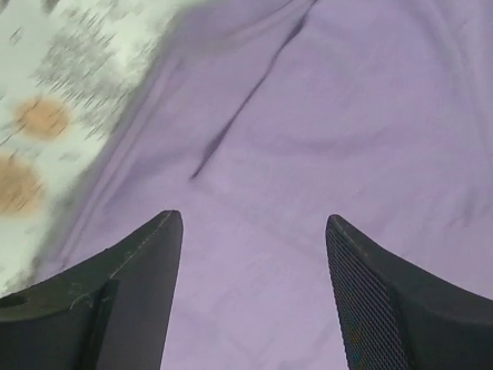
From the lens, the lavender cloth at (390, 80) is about 27.6 cm away.
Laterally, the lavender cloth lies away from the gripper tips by 8.7 cm to the right.
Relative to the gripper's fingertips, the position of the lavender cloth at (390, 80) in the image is higher.
